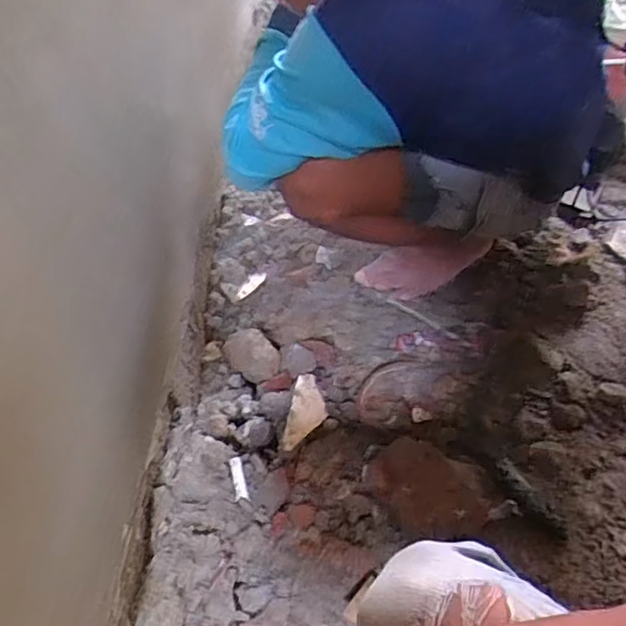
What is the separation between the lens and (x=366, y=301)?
113.0 cm

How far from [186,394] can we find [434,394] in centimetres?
41.5

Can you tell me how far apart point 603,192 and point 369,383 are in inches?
27.00

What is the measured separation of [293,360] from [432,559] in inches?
23.88

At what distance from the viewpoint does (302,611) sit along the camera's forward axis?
0.79 metres

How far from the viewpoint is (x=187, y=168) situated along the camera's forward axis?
109.4 cm

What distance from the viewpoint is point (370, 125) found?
0.70 metres

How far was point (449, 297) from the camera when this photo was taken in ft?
3.66

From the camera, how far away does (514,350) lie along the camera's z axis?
101.7cm

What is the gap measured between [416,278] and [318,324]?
0.21m

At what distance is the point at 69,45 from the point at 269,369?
1.996 ft

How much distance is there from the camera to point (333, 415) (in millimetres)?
957

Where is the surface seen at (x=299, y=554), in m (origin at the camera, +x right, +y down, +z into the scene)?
(-0.020, 0.342, 0.837)

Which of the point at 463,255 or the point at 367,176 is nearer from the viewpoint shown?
the point at 367,176

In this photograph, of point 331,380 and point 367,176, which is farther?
point 331,380

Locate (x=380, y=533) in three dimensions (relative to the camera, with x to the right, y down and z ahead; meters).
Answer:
(0.096, 0.314, 0.840)

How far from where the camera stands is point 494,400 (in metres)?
0.96

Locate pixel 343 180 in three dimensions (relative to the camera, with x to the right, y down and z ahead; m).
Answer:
(0.042, -0.178, 0.793)

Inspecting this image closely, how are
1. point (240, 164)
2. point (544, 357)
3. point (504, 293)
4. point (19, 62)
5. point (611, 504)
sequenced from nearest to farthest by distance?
point (19, 62)
point (240, 164)
point (611, 504)
point (544, 357)
point (504, 293)

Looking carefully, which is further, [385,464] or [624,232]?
[624,232]

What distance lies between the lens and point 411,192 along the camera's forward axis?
0.84m

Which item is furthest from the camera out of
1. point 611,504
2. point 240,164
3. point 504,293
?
point 504,293

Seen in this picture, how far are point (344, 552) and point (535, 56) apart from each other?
2.298ft
